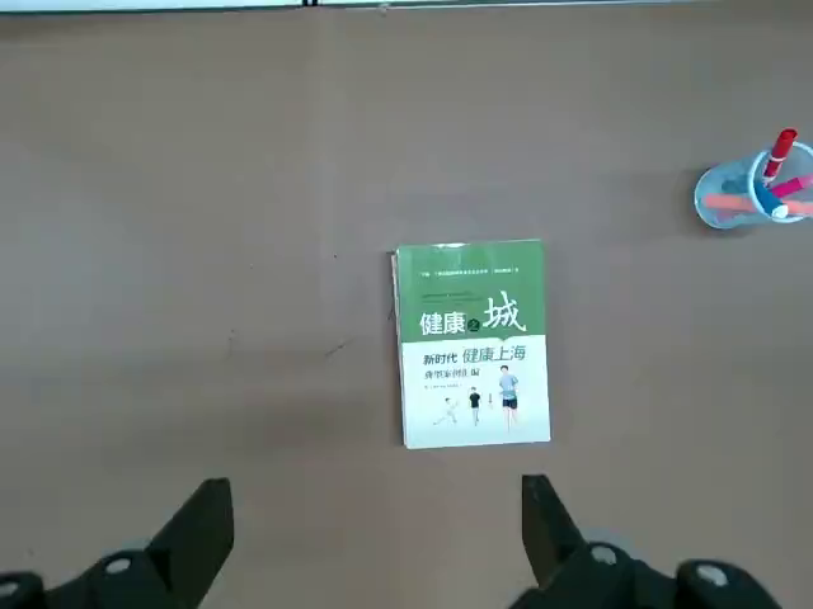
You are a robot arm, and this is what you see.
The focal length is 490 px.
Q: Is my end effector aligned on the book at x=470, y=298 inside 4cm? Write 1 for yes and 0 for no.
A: 0
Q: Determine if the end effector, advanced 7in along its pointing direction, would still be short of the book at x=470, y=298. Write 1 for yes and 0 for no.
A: 1
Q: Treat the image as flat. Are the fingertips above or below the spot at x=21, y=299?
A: below
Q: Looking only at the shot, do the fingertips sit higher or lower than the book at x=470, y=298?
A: lower
